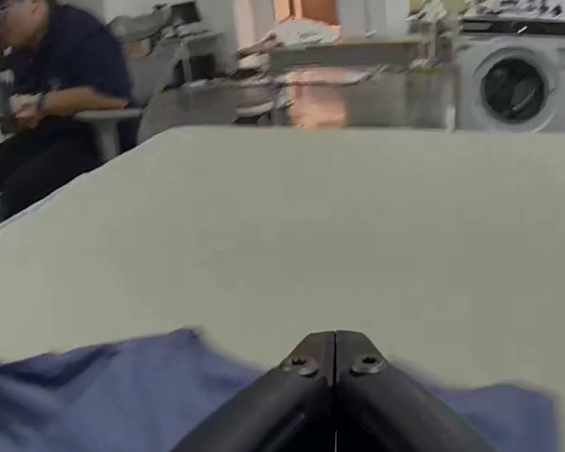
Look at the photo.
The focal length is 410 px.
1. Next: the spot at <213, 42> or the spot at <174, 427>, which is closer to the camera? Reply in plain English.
Of the spot at <213, 42> and the spot at <174, 427>, the shallower in depth is the spot at <174, 427>.
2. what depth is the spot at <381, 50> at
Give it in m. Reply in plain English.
The estimated depth of the spot at <381, 50> from the camera is 1.8 m.
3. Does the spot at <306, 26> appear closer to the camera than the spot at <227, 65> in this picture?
Yes.
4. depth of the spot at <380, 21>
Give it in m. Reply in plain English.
The distance between the lens and the spot at <380, 21> is 6.0 m.
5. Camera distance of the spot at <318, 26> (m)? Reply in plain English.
The range from the camera to the spot at <318, 26> is 2.0 m.
